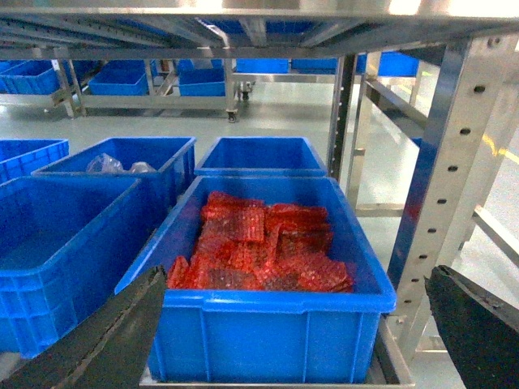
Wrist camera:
The blue bin near (x=240, y=336) — how far ahead of the fingertips along the approach axis?
Answer:
19.6 centimeters
The gripper needs to line up with the blue bin near (x=240, y=336); what side-to-side move does that take?
Answer:
left by 4.4 centimeters
How much up-down offset separates the blue bin near (x=240, y=336) from the TCP's approach line in the tool frame?
Answer:
down by 29.0 centimeters
